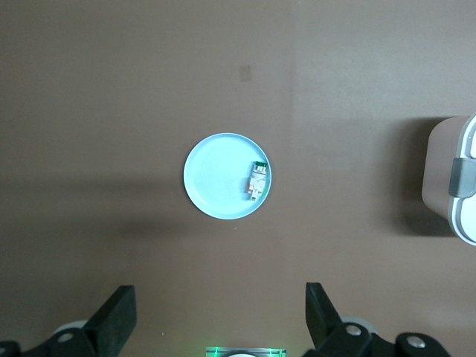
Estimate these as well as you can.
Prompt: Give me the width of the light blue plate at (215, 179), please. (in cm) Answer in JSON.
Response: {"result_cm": 18.9}

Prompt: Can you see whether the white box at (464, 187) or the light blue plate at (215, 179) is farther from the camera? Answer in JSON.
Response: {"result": "light blue plate"}

